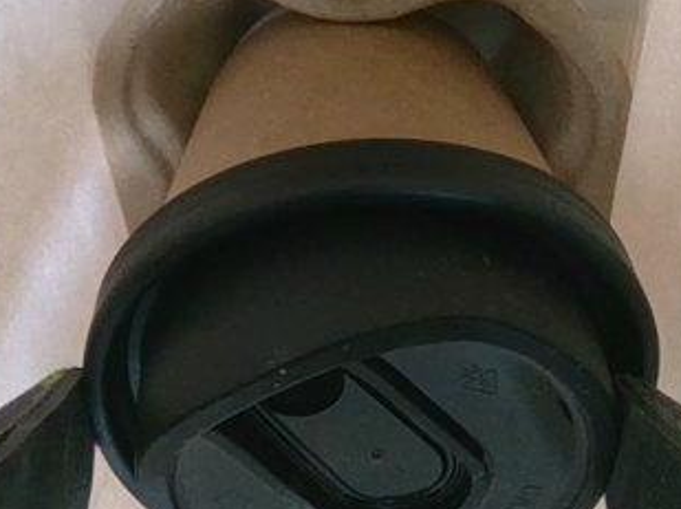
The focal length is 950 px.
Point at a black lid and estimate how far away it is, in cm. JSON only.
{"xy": [375, 320], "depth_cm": 11.4}
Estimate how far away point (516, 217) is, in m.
0.13
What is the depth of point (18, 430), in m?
0.12
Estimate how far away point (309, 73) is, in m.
0.17
